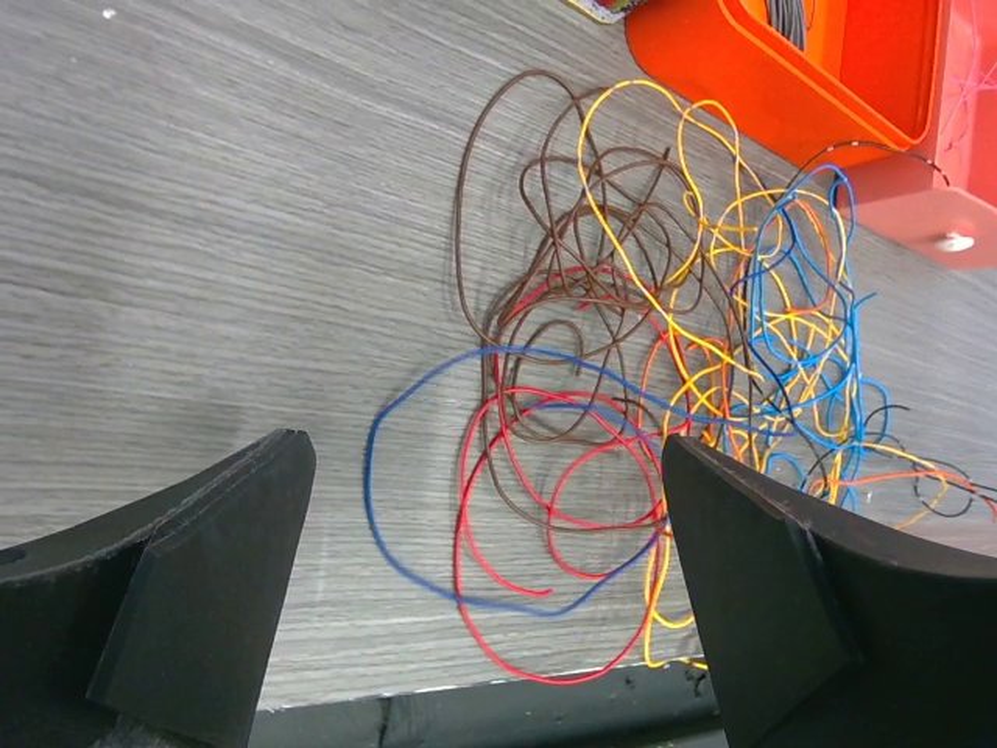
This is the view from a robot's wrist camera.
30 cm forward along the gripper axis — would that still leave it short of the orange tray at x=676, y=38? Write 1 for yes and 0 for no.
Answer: 0
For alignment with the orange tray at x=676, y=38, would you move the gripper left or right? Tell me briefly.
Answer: With respect to the fingers, the orange tray at x=676, y=38 is located on the right.
